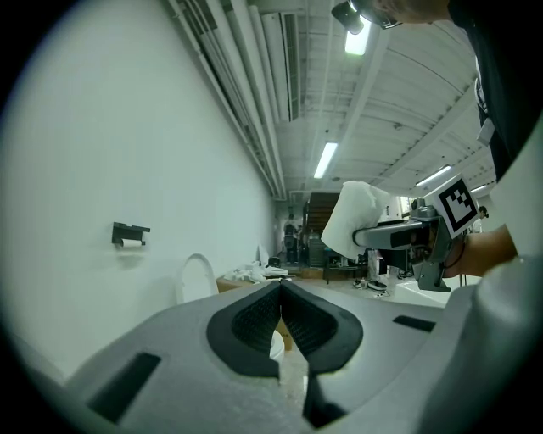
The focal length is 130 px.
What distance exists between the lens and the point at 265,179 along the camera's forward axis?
338.3 centimetres

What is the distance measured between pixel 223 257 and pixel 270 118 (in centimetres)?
185.4

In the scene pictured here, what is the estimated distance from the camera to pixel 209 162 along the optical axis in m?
1.152

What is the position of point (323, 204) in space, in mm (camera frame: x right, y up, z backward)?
(1739, 455, -4353)

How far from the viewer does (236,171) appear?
1752 millimetres

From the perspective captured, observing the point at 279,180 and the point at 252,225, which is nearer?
the point at 252,225

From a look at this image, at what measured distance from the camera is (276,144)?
1.928 metres

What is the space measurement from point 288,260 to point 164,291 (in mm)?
4177

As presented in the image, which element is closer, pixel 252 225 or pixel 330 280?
pixel 252 225

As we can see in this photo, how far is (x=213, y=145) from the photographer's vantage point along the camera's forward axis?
3.833 ft

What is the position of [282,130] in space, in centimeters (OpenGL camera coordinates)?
(15.0, 156.9, -202.8)

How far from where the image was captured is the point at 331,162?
2572 mm

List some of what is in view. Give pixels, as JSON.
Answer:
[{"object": "holder", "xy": [128, 231]}]

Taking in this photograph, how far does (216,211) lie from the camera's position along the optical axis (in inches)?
52.16

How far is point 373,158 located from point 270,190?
299.0cm

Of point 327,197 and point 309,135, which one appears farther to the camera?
point 327,197

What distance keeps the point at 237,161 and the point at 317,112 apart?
4.821 feet

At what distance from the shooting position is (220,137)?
4.175 feet
